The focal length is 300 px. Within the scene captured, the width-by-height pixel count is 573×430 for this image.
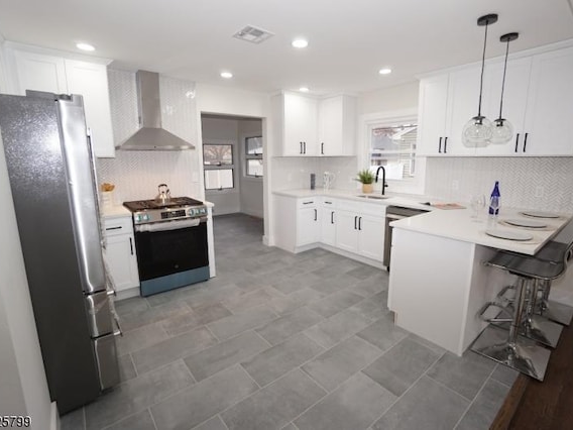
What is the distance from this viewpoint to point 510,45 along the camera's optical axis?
259cm

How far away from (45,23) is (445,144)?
382 cm

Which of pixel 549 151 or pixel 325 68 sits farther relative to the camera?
pixel 325 68

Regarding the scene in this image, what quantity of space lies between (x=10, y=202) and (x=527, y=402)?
10.4 ft

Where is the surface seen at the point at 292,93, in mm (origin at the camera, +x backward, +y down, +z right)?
(-4618, -1876, 95)

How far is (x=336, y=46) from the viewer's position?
270 cm

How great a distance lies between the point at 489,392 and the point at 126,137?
13.9ft

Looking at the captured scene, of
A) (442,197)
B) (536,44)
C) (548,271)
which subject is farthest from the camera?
(442,197)

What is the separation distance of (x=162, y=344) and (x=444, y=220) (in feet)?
8.71

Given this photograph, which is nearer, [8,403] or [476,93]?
[8,403]

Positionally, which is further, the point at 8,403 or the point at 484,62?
the point at 484,62

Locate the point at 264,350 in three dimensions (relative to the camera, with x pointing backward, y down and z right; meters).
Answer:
(-2.40, 1.08, -0.17)

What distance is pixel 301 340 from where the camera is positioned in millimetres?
2514

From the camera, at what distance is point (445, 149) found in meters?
3.36

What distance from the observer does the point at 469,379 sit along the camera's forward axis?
203 centimetres

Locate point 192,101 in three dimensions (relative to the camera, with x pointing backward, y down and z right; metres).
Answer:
(-4.08, -1.52, -1.26)

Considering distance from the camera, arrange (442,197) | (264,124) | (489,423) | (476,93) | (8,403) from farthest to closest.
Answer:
(264,124)
(442,197)
(476,93)
(489,423)
(8,403)

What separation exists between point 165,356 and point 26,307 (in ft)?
3.63

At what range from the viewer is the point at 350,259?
442 cm

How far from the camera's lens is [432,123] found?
3.44m

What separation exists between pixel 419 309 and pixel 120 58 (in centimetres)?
376

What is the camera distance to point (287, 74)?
3630mm

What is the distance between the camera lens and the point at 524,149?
2.80m
